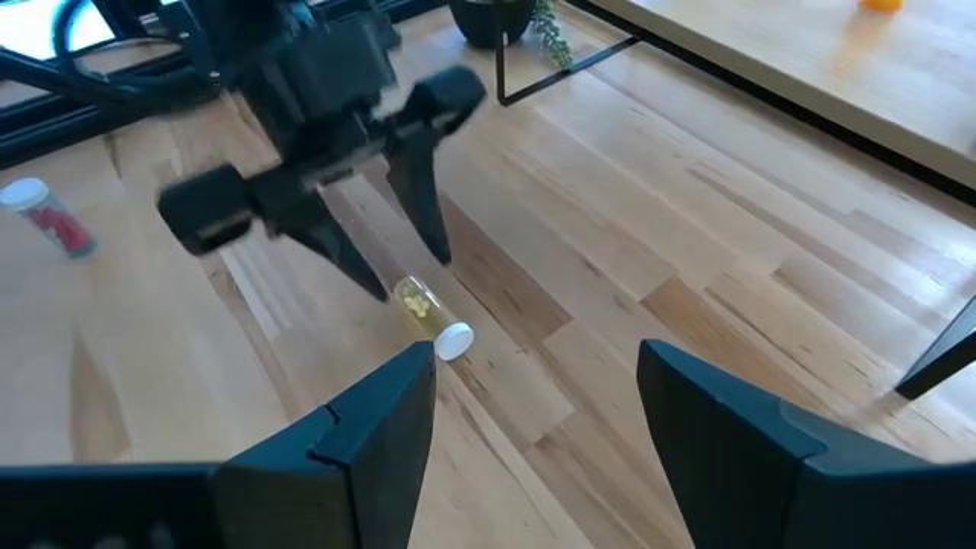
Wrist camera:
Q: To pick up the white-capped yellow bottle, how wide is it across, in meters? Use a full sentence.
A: Width-wise, the white-capped yellow bottle comes in at 0.025 m.
